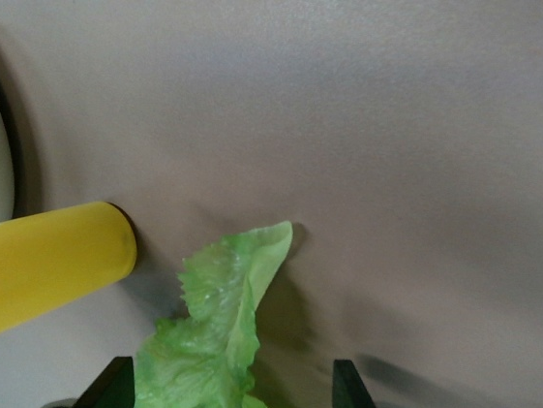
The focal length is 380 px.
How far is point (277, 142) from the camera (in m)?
0.150
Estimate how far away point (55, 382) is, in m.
0.327
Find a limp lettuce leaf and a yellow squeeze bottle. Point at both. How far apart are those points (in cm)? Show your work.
Limp lettuce leaf: at (195, 380), depth ≈ 18.0 cm
Yellow squeeze bottle: at (18, 268), depth ≈ 16.1 cm
Difference across the image ≈ 9.2 cm
Depth difference = 18.0 − 16.1 = 1.9 cm
Total distance = √(difference across the image² + depth difference²) = √(9.2² + 1.9²) = 9.4 cm
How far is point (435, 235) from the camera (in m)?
0.128
